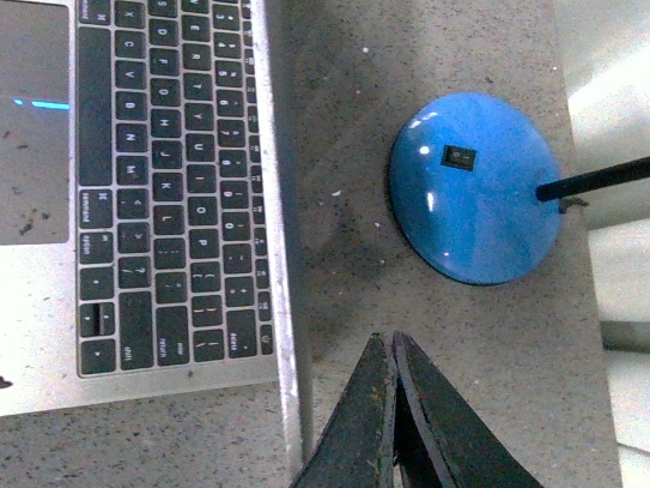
Query: Camera distance of pixel (158,313)? [centimetres] Say it as you would aloud.
Result: Twenty-six centimetres
Query: I want the one farther from the camera, pixel (562,342) or pixel (327,371).
Result: Pixel (562,342)
Query: Pixel (146,431) nearer to the lens than pixel (394,302)? Return a boolean.
Result: True
Query: what depth is pixel (381,305) at
[centimetres] Say it as you would aloud.
Result: Thirty-one centimetres
Query: Is pixel (344,178) nearer than 40 centimetres to the camera or not? Return a boolean.
Result: True
Query: Pixel (146,431) is how far from pixel (344,178)? [centimetres] Say it as you would aloud.
Result: Nineteen centimetres
